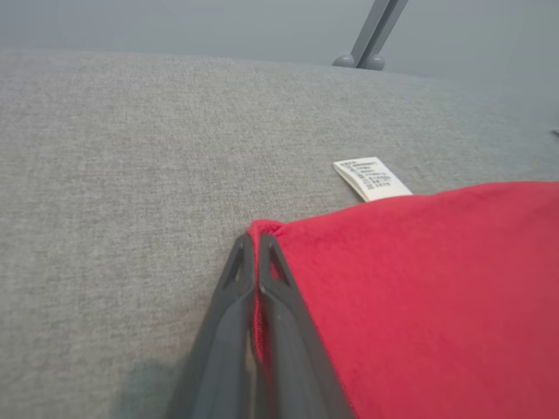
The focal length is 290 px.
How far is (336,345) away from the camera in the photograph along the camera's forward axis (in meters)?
0.085

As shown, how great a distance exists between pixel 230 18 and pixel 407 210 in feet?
1.334

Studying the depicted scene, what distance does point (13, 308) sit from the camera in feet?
0.229

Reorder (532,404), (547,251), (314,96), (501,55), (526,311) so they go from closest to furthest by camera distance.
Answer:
(532,404), (526,311), (547,251), (314,96), (501,55)

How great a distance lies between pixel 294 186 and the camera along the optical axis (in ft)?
0.398

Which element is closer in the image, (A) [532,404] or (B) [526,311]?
(A) [532,404]

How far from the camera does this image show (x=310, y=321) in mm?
68

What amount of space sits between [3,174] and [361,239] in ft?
0.439

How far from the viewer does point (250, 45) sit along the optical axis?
1.447 ft

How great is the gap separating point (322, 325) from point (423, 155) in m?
0.115

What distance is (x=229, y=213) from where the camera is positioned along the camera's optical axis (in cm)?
10.5

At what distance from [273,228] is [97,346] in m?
0.065

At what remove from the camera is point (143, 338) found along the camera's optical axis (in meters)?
0.074

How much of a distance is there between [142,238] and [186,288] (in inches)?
0.91

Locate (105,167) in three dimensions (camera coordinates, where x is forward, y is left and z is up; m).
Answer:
(0.104, 0.066, 0.016)

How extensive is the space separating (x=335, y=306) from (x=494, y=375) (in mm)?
57

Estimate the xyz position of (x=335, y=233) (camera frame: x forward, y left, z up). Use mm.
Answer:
(111, -22, -9)

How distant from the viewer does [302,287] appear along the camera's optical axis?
0.095 m

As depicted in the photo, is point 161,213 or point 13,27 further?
point 13,27

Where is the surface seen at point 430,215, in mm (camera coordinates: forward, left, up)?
(129, -67, -2)

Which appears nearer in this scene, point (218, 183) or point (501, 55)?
point (218, 183)

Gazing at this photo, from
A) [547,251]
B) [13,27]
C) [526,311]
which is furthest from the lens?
[13,27]

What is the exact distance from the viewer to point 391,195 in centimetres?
12.9
